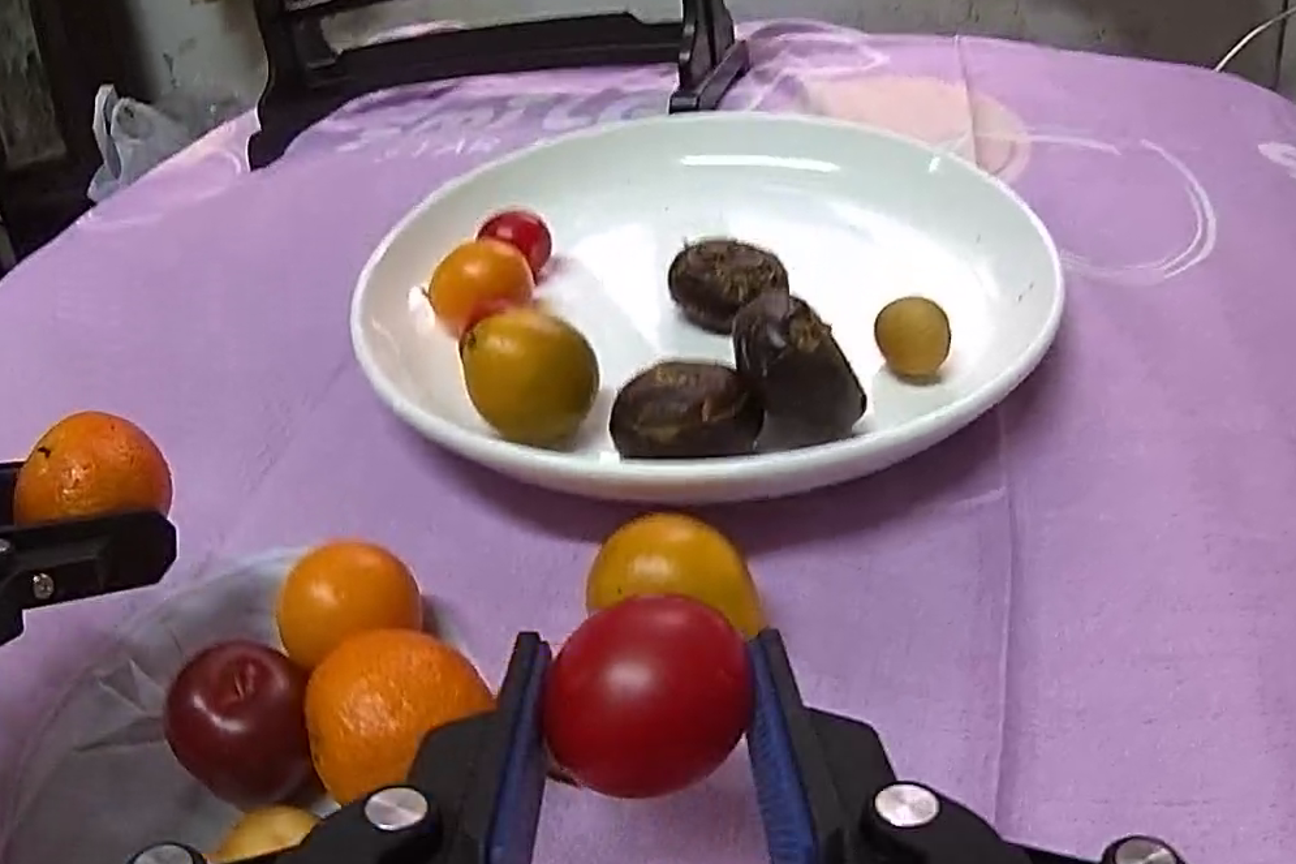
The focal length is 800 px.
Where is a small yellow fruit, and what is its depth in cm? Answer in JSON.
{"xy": [661, 551], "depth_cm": 17.4}
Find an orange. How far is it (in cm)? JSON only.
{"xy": [386, 687], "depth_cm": 14.7}
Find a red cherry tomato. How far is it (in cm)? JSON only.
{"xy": [522, 228], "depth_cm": 30.7}
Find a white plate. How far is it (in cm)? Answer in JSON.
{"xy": [870, 216], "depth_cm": 32.8}
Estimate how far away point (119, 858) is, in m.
0.154
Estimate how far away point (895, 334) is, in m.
0.242
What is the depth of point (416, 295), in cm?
29.8
